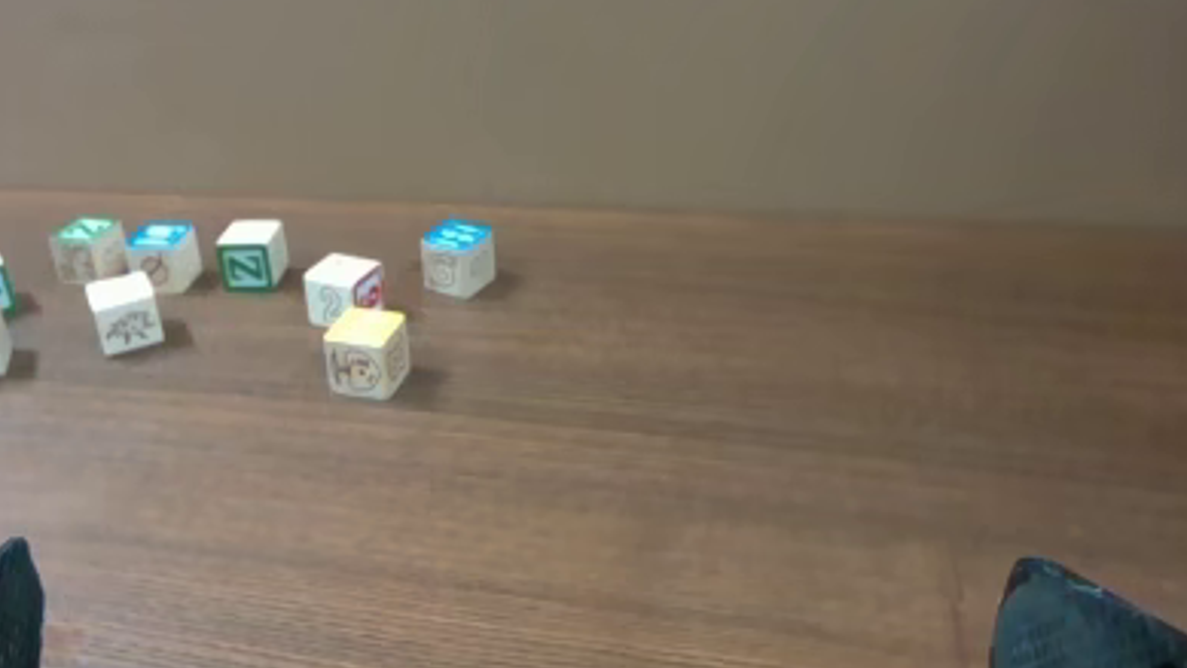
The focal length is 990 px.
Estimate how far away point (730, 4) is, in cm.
57.3
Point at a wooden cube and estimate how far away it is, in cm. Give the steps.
Pixel: (367, 355)
Edge pixels: (366, 309), (366, 395)
Size in the image = 395 - 309 = 86 px
Actual size: about 3.9 cm
Distance from the camera = focal length * actual size / size in the image = 990 * 3.9 / 86 = 44.9 cm
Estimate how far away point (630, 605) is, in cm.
33.8
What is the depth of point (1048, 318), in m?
0.493
